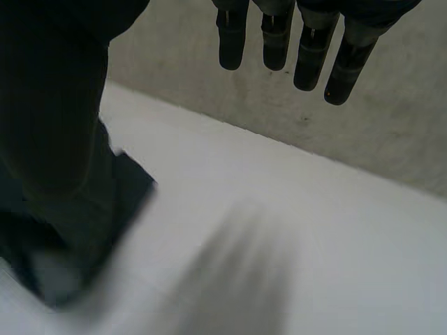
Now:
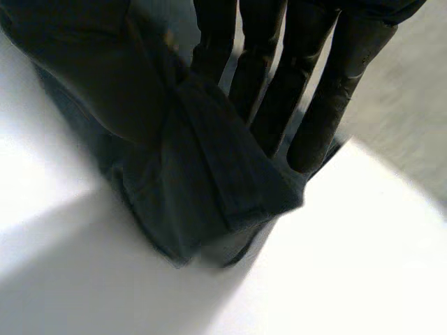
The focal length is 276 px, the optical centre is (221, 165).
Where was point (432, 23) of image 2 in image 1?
[419, 63]
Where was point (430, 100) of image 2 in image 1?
[444, 126]
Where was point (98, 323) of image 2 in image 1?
out of view
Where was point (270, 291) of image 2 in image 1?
out of view
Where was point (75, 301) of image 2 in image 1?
out of view
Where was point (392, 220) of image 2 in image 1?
out of view
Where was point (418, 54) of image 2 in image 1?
[417, 91]
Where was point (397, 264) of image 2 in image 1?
out of view
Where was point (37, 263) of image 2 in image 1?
out of view
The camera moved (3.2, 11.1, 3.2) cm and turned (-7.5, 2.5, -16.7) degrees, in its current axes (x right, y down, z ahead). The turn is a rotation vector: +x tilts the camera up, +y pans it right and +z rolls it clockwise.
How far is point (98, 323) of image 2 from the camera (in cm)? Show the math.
In image 1: out of view, so can't triangulate
Depth ≈ 23.0 cm
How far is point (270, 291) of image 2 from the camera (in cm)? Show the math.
In image 1: out of view, so can't triangulate
Depth ≈ 31.7 cm
